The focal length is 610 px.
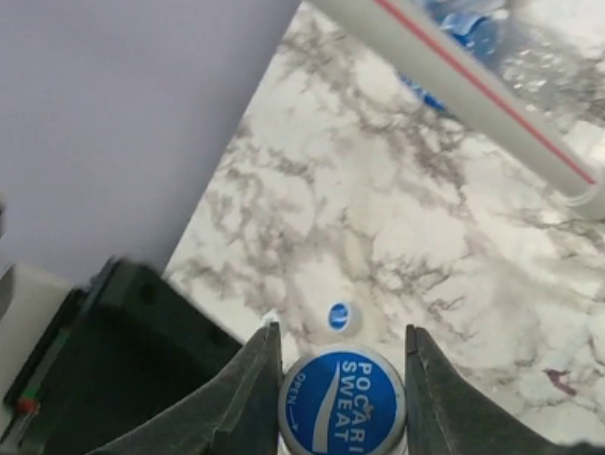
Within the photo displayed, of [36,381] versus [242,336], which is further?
[242,336]

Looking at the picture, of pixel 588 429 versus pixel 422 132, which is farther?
pixel 422 132

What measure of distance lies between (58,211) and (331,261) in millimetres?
356

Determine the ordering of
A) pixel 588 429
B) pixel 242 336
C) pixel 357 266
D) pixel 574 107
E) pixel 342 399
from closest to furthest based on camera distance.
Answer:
1. pixel 342 399
2. pixel 588 429
3. pixel 574 107
4. pixel 357 266
5. pixel 242 336

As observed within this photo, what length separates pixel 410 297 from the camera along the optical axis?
51.3cm

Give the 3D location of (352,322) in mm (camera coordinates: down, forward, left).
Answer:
(87, 551, -47)

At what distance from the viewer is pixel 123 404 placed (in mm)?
216

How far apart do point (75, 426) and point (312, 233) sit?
0.439 metres

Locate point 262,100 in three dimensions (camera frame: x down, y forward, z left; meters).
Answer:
(-0.154, 0.763, 0.046)

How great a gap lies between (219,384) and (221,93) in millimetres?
724

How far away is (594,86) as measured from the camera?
440mm

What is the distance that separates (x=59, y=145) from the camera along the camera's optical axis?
72.7 centimetres

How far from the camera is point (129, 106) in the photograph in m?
0.748

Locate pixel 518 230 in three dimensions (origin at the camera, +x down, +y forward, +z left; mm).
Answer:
(2, 454, -167)

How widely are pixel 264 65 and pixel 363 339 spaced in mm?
426

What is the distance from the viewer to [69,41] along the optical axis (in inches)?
27.18

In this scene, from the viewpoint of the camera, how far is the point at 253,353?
124 millimetres

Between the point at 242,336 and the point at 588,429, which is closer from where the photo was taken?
the point at 588,429

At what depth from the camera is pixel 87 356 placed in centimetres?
21.1

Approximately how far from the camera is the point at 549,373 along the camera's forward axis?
0.403 meters

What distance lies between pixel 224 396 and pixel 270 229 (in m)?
0.580

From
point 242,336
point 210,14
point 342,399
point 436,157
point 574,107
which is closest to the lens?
point 342,399

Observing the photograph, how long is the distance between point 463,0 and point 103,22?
39.4 cm
